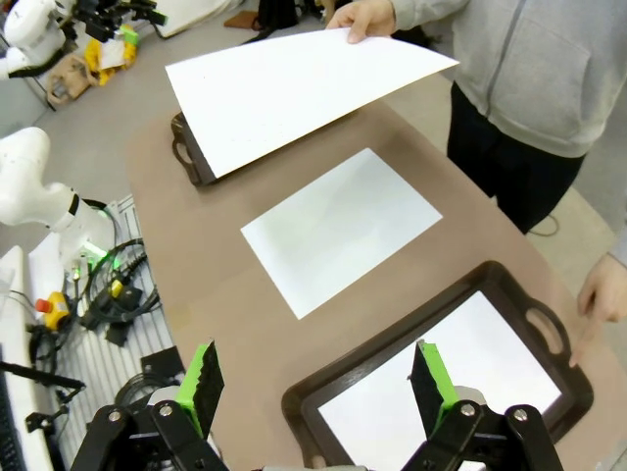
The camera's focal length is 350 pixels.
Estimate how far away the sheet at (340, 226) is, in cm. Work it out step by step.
Real span ~ 29.3 cm
Opposite edges: (269, 274), (406, 183)
Span in pixels = sqrt((406 - 269)**2 + (274 - 183)**2) = 164 px
Distance from the camera = focal length * real span / span in pixels = 350 * 29.3 / 164 = 62.5 cm
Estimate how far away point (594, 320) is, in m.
0.343
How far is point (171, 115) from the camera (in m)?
0.862
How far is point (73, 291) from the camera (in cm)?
80.6
